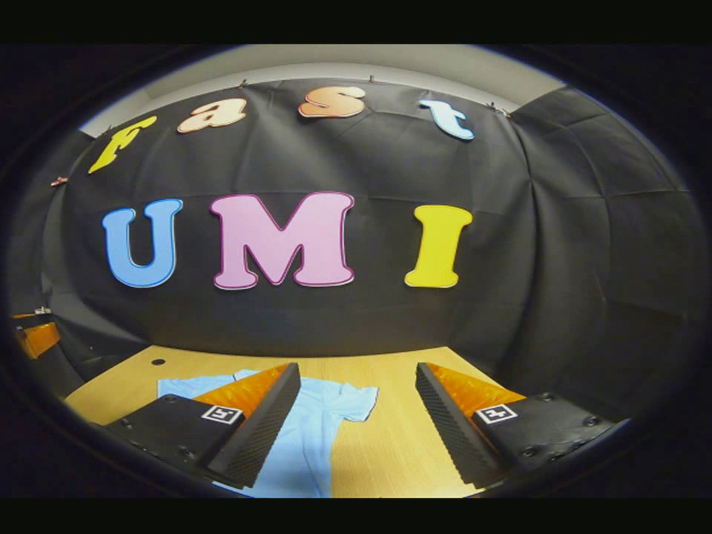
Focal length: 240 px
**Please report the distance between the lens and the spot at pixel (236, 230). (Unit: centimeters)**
about 64.2 centimeters

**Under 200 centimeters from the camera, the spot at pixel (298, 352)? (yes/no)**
yes

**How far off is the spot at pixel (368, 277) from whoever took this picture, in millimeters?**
about 775 millimeters

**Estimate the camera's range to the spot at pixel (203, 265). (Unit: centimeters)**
about 62.3 centimeters

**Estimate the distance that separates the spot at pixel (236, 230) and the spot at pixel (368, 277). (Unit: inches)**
about 18.1 inches

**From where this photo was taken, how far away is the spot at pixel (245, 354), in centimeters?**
about 70.3 centimeters

